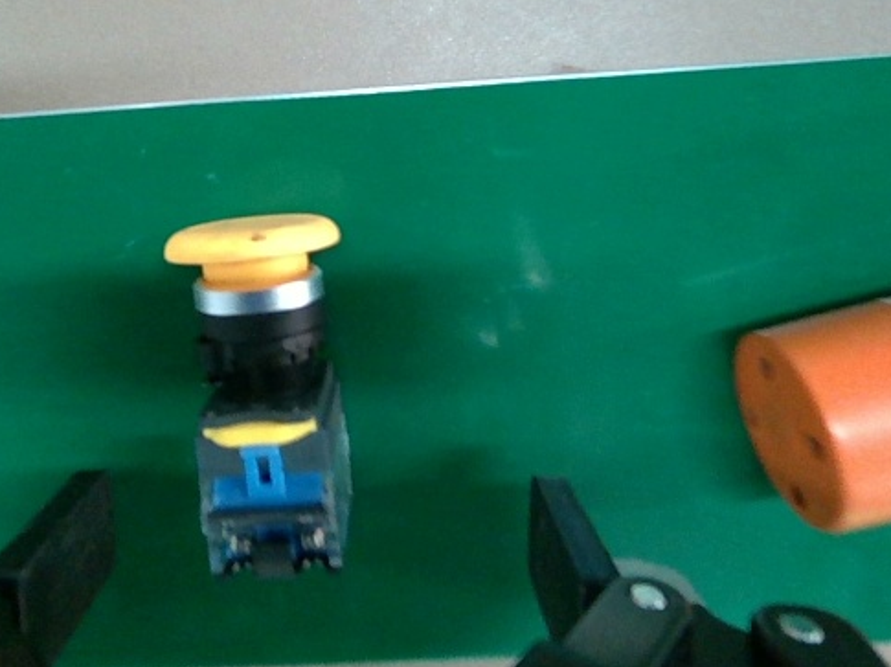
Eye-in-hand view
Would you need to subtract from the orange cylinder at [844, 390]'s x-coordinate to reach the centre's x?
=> Yes
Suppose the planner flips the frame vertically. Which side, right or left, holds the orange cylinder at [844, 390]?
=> Right
